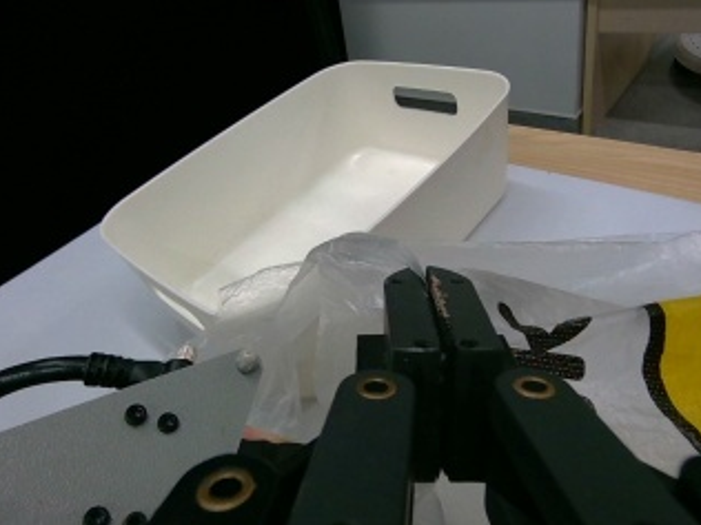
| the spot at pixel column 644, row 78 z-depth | 1596 mm |
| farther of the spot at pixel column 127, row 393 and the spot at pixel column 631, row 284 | the spot at pixel column 631, row 284 |
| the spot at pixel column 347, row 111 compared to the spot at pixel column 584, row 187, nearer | the spot at pixel column 584, row 187 |
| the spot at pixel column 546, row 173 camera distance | 402 mm |
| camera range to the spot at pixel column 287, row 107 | 443 mm |
